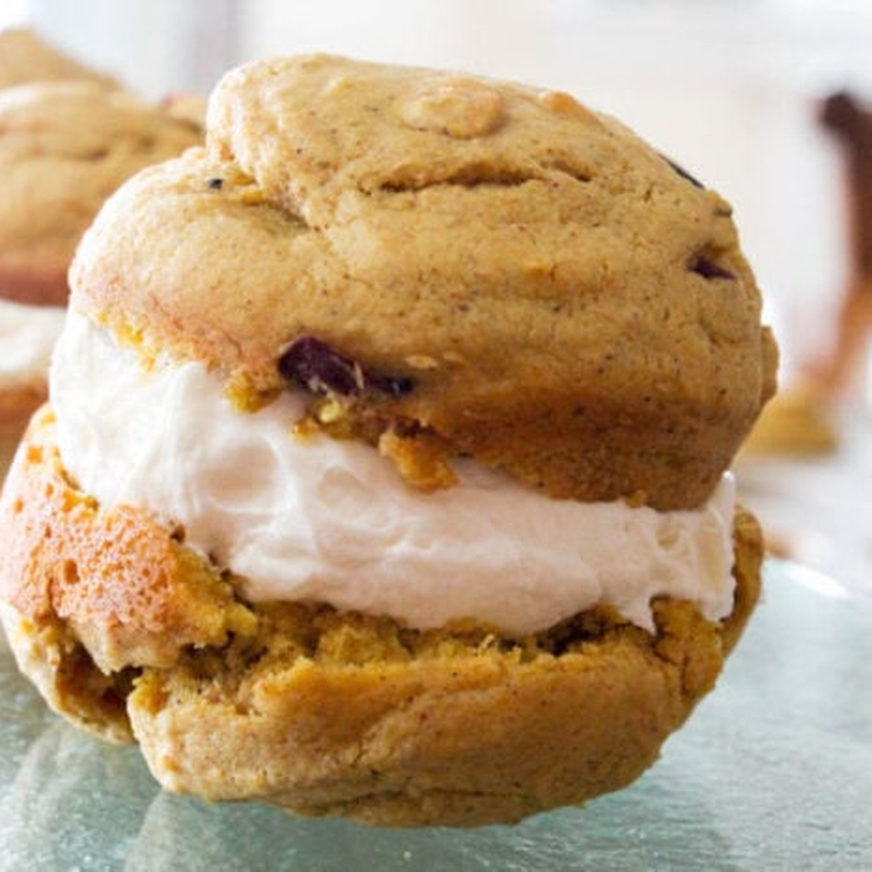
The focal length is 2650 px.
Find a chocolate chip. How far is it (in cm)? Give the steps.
Location: (335, 370)
Edges: (281, 355), (409, 391)
Apparent span = √((409 - 281)² + (391 - 355)²) = 133 px
Physical span ≈ 1.2 cm
Depth = focal length · physical span / apparent span = 2650 · 1.2 / 133 = 23.9 cm
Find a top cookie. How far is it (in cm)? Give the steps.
Location: (447, 275)
Edges: (127, 185), (772, 370)
Apparent span = √((772 - 127)² + (370 - 185)²) = 671 px
Physical span ≈ 6.3 cm
Depth = focal length · physical span / apparent span = 2650 · 6.3 / 671 = 24.9 cm
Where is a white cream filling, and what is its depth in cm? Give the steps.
Location: (365, 510)
Edges: (56, 415), (729, 611)
Apparent span = √((729 - 56)² + (611 - 415)²) = 701 px
Physical span ≈ 6.6 cm
Depth = focal length · physical span / apparent span = 2650 · 6.6 / 701 = 25.0 cm
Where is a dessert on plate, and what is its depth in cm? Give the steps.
Location: (394, 454)
Edges: (142, 751), (652, 152)
Apparent span = √((652 - 142)² + (751 - 152)²) = 787 px
Physical span ≈ 7.4 cm
Depth = focal length · physical span / apparent span = 2650 · 7.4 / 787 = 24.9 cm
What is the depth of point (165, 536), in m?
0.248
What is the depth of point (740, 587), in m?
0.276
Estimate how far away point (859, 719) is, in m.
0.319
